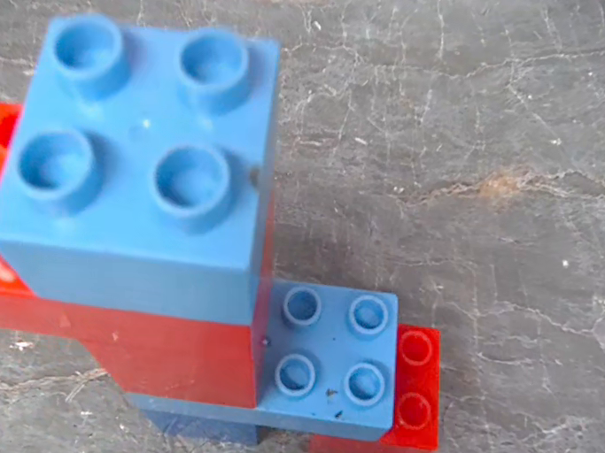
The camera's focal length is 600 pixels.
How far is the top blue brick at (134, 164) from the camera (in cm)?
7.1
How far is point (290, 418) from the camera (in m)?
0.142
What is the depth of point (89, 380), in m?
0.201
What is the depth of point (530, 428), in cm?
19.6
